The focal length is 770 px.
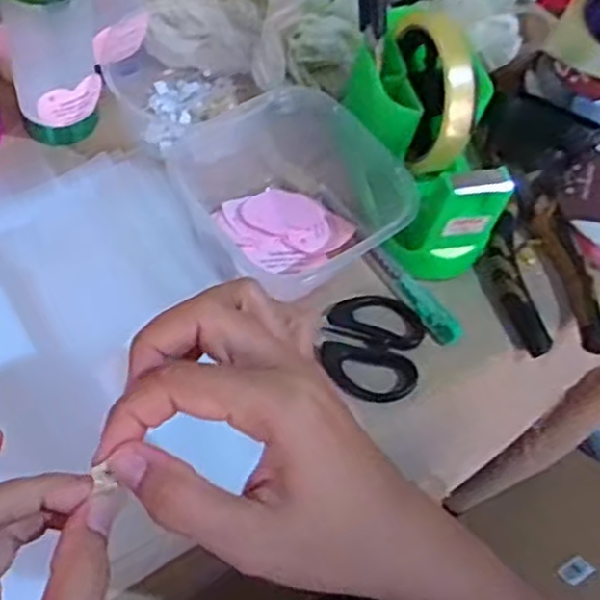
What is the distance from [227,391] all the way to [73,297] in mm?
215

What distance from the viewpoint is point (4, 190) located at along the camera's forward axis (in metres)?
0.467

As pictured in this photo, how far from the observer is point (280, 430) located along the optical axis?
25.4 cm

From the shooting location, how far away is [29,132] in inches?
19.41

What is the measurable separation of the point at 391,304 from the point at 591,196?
0.154 m

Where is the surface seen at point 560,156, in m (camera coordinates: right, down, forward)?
(0.162, -0.091, 0.519)

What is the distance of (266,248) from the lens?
1.503ft

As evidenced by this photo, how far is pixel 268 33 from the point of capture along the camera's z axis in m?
0.505

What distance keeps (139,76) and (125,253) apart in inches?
5.64

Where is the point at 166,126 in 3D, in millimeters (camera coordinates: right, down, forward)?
(-90, -116, 508)

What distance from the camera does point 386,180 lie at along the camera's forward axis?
453 millimetres

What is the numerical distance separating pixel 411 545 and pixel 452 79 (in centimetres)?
26.6

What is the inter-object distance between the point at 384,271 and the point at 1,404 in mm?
235

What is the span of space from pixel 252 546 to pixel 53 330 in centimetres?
21.9

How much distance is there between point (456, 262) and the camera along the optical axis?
47.8cm

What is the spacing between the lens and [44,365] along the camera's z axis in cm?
41.3

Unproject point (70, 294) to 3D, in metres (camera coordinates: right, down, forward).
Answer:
(-0.134, -0.003, 0.436)

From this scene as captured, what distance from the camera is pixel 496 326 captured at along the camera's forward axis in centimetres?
48.2
